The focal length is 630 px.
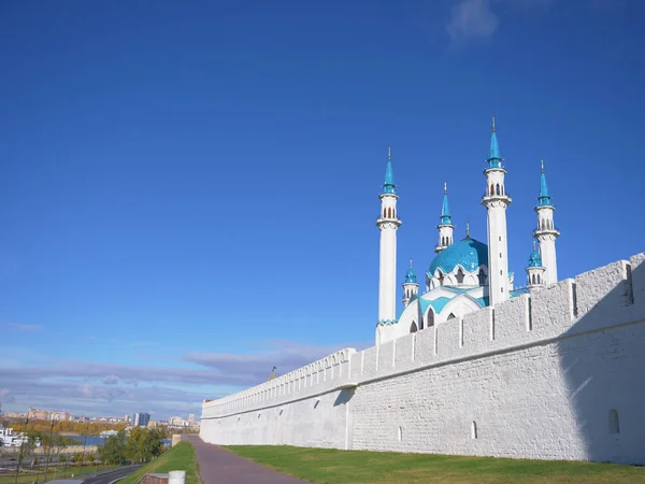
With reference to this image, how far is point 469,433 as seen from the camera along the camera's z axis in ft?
53.3

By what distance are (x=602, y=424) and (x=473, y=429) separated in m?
4.67

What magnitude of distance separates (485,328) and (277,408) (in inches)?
971

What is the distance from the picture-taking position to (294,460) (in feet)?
67.3

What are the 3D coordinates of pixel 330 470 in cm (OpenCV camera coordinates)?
(20, 572, 1576)

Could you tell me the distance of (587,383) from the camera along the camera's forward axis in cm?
1241

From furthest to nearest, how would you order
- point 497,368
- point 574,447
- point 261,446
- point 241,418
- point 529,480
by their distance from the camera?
point 241,418
point 261,446
point 497,368
point 574,447
point 529,480

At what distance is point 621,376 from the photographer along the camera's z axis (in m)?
11.6

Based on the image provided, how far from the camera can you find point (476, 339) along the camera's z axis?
16500mm

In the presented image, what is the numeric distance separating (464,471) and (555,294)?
423 cm

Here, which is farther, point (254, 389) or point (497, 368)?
point (254, 389)

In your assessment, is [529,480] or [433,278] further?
[433,278]

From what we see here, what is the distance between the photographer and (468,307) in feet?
128

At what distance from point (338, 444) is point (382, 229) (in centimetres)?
1760

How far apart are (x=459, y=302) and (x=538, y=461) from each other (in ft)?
86.7

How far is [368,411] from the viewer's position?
2328 cm

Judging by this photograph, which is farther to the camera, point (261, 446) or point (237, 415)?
point (237, 415)

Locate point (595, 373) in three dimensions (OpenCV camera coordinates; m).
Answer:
(5.29, 2.56, 12.22)

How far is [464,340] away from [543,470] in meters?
5.84

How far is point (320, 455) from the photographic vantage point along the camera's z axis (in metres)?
21.8

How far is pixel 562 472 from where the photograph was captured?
10945 millimetres

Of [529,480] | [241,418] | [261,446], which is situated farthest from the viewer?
[241,418]

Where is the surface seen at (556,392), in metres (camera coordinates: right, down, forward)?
(4.95, 3.18, 13.33)
